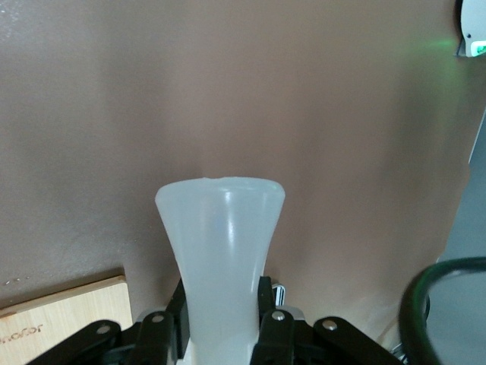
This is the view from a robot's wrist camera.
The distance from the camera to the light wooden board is thirty centimetres.
